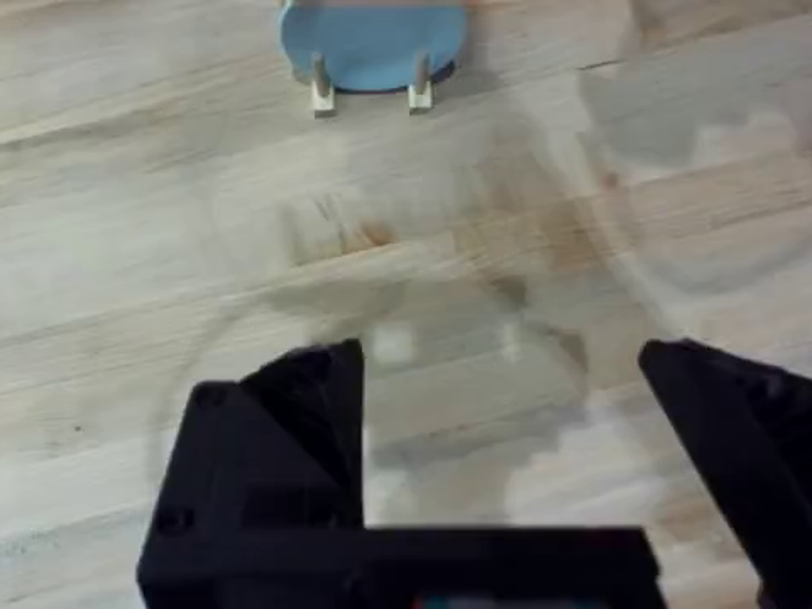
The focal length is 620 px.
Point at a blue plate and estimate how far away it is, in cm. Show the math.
Location: (371, 39)
Edge pixels: (285, 48), (460, 48)
Apparent size = 460 - 285 = 175 px
Physical size: about 11.0 cm
Depth = focal length * physical size / apparent size = 620 * 11.0 / 175 = 39.0 cm
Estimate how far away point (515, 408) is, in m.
0.437
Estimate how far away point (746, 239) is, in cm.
44.0
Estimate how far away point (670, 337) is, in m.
0.439
